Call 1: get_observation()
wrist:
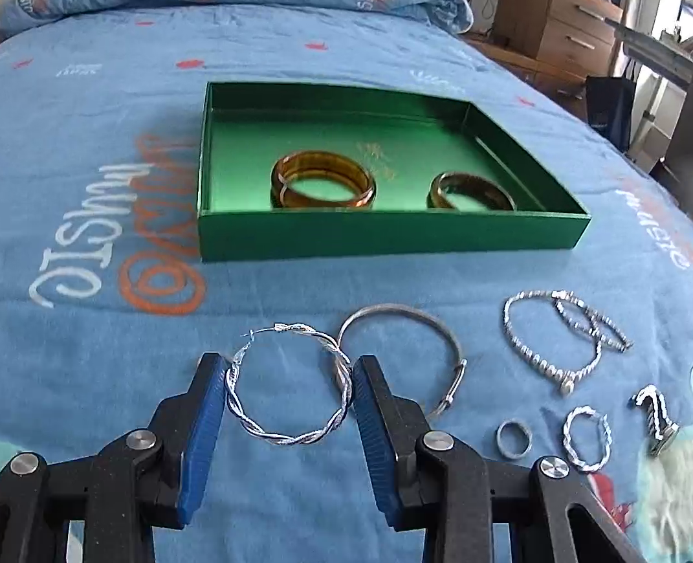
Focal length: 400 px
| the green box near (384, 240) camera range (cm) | 24.3 |
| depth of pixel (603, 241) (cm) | 32.8 |
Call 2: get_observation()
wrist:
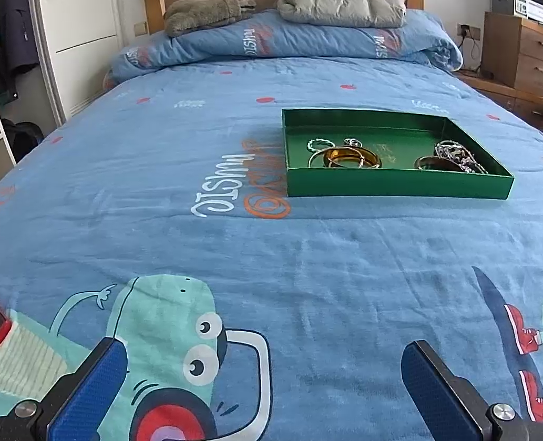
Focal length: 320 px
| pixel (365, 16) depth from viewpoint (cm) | 112.4 |
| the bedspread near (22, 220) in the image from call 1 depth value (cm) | 21.4 |
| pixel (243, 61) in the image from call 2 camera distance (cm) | 120.0 |
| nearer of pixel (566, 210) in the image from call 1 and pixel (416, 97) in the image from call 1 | pixel (566, 210) in the image from call 1 |
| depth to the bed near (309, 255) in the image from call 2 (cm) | 28.9 |
